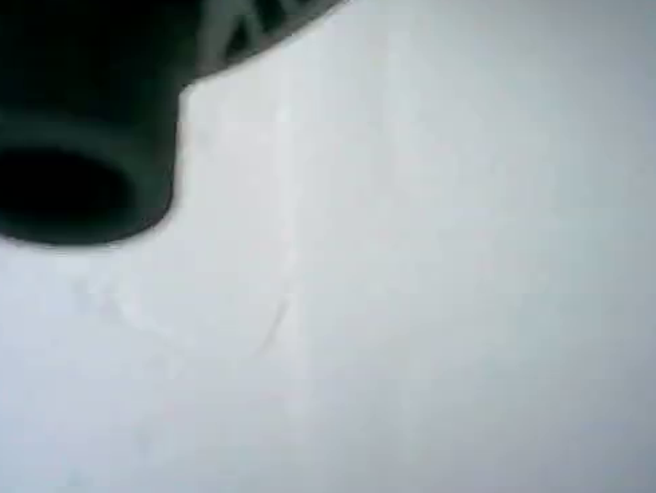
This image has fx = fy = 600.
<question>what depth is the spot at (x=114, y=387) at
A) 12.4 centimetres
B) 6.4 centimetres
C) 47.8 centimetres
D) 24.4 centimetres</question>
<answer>D</answer>
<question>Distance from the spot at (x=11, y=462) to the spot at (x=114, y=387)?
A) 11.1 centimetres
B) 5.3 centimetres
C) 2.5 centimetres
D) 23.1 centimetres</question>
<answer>B</answer>
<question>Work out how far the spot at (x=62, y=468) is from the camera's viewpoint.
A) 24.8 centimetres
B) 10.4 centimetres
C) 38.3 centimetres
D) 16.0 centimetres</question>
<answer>A</answer>
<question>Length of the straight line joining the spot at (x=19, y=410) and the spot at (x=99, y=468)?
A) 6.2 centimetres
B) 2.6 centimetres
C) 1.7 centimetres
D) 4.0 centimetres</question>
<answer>D</answer>
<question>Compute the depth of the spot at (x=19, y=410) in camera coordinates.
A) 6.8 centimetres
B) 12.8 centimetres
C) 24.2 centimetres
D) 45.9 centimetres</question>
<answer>C</answer>
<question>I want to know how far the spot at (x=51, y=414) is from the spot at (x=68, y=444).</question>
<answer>1.4 centimetres</answer>
